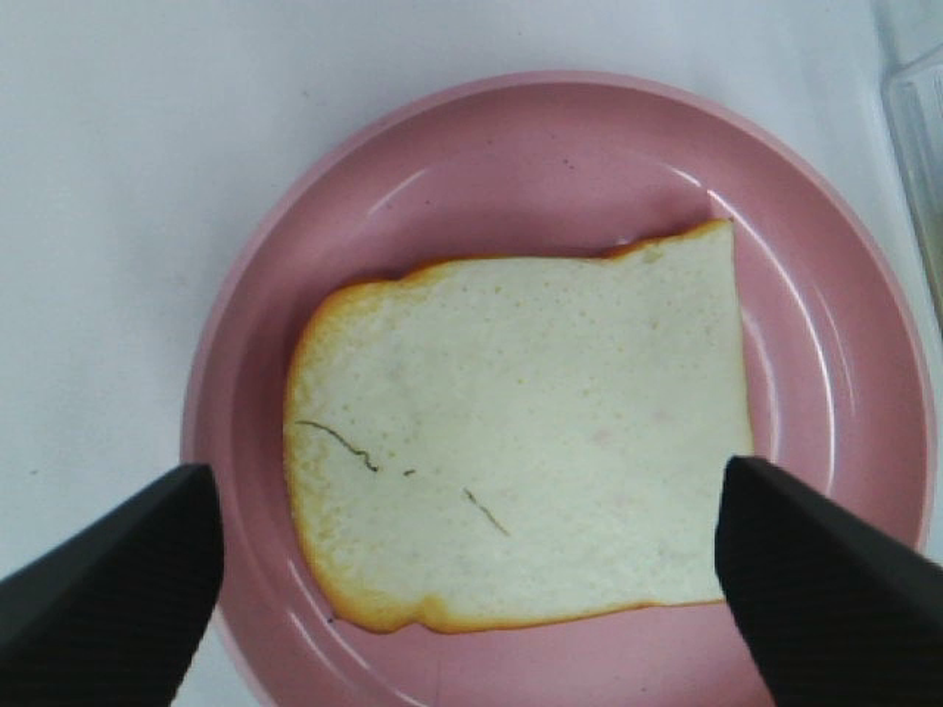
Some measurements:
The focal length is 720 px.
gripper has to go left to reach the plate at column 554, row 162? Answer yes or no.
No

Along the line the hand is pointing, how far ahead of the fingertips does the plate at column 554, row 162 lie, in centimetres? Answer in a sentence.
The gripper's remaining advance to be level with the plate at column 554, row 162 is 11.3 centimetres.

